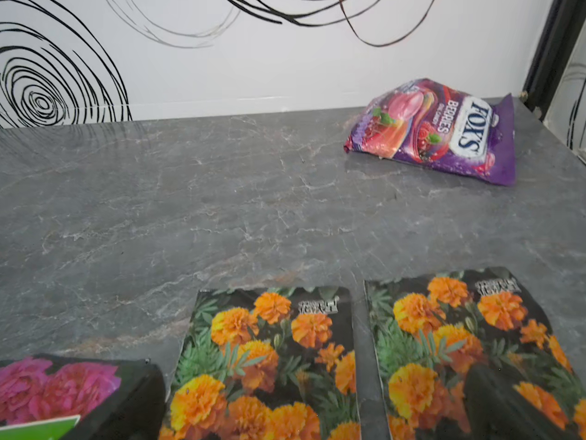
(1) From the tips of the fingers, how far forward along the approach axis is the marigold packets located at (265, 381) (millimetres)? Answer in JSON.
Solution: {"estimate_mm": 57}
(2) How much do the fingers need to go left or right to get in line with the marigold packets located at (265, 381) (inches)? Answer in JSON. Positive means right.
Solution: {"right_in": -1.2}
